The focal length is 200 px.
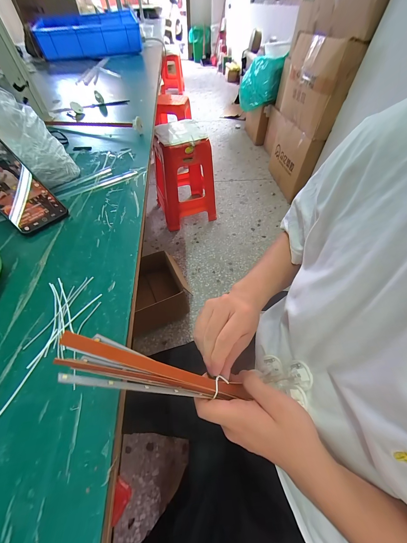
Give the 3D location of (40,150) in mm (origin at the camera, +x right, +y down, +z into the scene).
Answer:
(-294, -218, 365)

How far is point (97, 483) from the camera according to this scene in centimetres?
16.2

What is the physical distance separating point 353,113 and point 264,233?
29.02 inches

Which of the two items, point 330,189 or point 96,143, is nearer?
point 330,189

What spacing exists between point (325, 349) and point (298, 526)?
22.1cm

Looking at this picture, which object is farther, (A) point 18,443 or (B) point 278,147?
(B) point 278,147

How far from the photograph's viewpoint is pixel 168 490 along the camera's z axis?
2.237ft

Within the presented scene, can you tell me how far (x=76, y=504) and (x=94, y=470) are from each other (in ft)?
0.067

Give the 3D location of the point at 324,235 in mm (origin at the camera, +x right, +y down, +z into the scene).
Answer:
(146, -44, 244)

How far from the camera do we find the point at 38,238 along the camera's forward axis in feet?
1.047

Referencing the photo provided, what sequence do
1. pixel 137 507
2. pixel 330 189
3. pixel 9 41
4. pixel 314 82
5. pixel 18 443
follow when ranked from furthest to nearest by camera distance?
pixel 314 82 > pixel 137 507 > pixel 9 41 > pixel 330 189 > pixel 18 443

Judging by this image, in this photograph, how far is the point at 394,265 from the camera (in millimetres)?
169

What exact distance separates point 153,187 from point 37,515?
6.213 feet

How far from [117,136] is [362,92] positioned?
1166mm

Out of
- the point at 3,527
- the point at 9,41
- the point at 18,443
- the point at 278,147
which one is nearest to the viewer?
the point at 3,527

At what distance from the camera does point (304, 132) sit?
1305 millimetres

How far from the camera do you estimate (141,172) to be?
17.61 inches

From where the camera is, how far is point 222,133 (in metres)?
2.464

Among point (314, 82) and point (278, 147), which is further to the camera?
point (278, 147)

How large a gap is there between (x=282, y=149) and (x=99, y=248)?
179.0 centimetres

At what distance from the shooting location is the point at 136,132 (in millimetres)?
550

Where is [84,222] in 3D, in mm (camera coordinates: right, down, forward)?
(-204, -84, 346)

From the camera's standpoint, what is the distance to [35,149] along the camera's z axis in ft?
1.184
